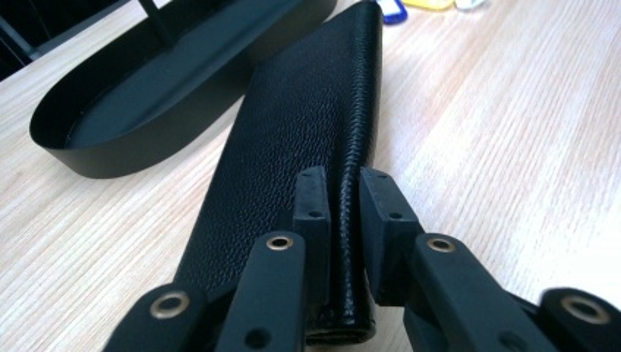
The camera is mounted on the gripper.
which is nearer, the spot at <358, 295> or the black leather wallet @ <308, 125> Between the spot at <358, 295> and the black leather wallet @ <308, 125>, the lens is nearest to the spot at <358, 295>.
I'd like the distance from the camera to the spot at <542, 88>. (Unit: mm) The spot at <542, 88> sits 174 mm from the camera.
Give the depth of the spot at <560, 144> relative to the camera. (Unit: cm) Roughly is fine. Along the camera's viewing axis, the spot at <560, 144> is 15 cm out.
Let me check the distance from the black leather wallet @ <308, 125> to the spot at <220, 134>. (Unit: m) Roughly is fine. The actual distance between the black leather wallet @ <308, 125> and the spot at <220, 134> is close to 0.08 m.
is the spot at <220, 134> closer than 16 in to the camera yes
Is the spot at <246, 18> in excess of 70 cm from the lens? no
